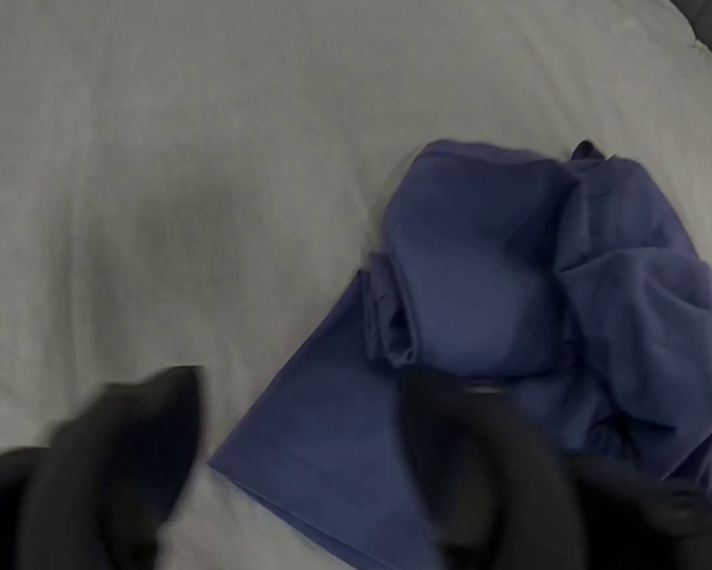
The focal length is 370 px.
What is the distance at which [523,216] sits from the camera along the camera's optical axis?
173 mm

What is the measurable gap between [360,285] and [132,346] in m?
0.10

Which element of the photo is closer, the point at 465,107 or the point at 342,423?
the point at 342,423

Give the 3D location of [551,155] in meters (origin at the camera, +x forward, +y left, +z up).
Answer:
(0.224, -0.137, 0.081)

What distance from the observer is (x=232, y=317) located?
0.14 metres

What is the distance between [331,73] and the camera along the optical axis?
0.20 meters

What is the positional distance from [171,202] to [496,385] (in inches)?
6.81

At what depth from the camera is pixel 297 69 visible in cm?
19.3

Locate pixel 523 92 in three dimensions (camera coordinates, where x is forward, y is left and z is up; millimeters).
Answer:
(240, -133, 138)

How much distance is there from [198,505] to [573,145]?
1.010 ft

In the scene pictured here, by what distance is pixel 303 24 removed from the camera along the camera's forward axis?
0.684 ft

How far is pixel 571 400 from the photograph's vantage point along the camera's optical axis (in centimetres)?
17.0

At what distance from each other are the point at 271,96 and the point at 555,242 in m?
0.17

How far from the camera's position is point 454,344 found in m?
0.16

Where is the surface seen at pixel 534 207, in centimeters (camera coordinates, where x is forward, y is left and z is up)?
(17.3, -9.1, 3.5)

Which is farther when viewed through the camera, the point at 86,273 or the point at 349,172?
the point at 349,172

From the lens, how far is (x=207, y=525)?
120 mm

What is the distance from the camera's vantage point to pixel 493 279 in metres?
0.17

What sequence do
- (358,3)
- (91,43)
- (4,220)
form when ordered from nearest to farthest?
(4,220) < (91,43) < (358,3)

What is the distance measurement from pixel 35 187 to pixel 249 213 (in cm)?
11.3

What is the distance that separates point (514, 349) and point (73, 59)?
11.88 inches

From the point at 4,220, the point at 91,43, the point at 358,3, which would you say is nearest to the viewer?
the point at 4,220
